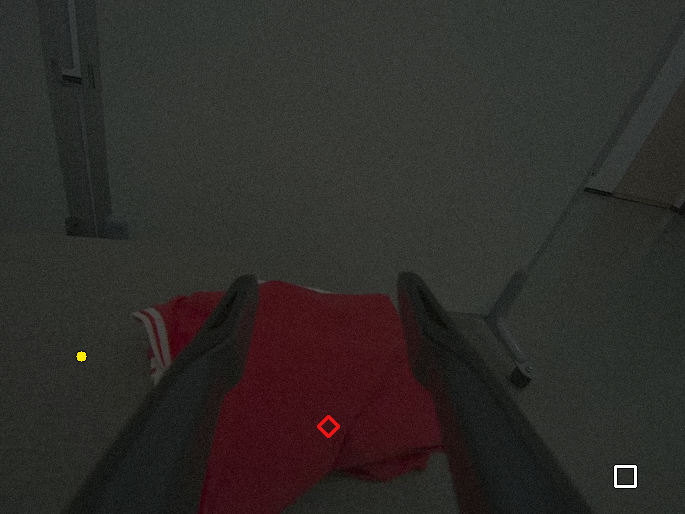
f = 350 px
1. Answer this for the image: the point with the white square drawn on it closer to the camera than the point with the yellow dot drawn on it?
no
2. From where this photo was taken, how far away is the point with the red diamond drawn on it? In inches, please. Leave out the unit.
8.8
